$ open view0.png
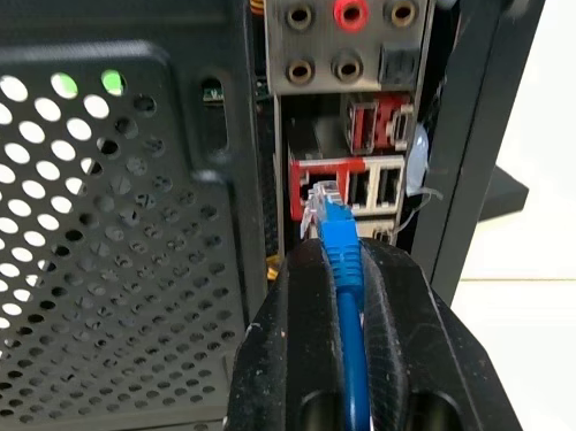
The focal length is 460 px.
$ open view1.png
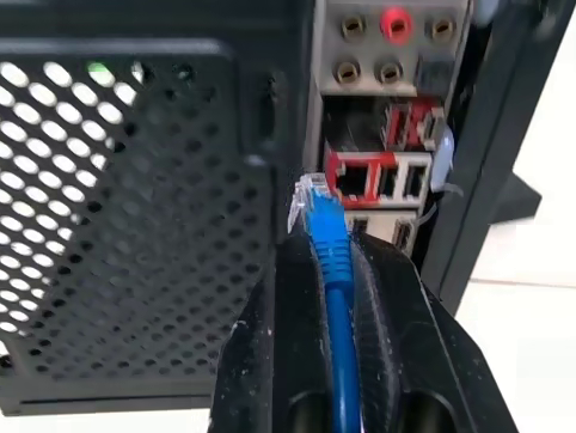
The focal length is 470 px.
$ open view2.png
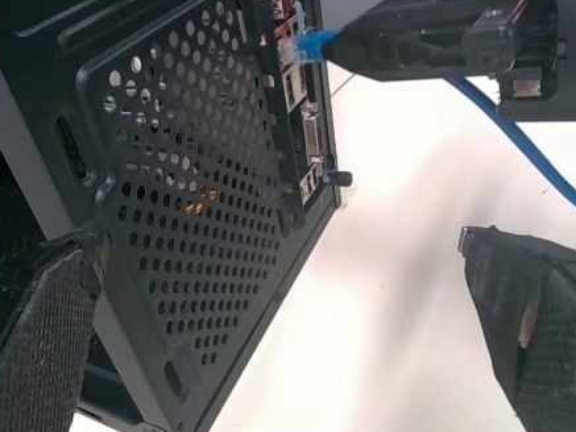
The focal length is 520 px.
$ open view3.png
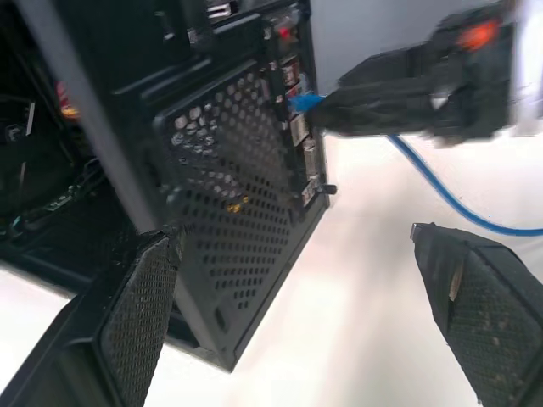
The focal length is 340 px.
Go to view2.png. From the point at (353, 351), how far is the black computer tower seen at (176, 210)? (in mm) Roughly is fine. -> As the crow flies, the point at (353, 351) to the black computer tower seen at (176, 210) is 118 mm.
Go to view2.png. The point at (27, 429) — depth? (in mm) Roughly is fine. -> As far as I can tell, the point at (27, 429) is 65 mm from the camera.
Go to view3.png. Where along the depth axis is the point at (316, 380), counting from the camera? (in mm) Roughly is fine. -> The point at (316, 380) appears at a camera distance of 201 mm.
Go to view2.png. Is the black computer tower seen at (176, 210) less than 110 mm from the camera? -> no
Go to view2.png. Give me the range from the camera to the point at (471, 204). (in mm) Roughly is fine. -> The scene depth at the point at (471, 204) is 326 mm.
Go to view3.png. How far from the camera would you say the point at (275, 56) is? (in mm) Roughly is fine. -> The distance from the camera to the point at (275, 56) is 213 mm.
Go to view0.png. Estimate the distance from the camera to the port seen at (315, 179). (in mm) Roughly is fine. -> In camera coordinates, the port seen at (315, 179) has a depth of 128 mm.
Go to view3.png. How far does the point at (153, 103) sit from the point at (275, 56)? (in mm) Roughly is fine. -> The distance from the point at (275, 56) to the point at (153, 103) is 106 mm.
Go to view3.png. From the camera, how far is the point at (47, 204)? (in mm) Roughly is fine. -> Relative to the camera, the point at (47, 204) sits at a depth of 419 mm.
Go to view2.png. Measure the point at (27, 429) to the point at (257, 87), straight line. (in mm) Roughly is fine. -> Straight-line distance, the point at (27, 429) to the point at (257, 87): 185 mm.
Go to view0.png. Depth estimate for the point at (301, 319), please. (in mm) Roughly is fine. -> From the lens, the point at (301, 319) is about 67 mm away.
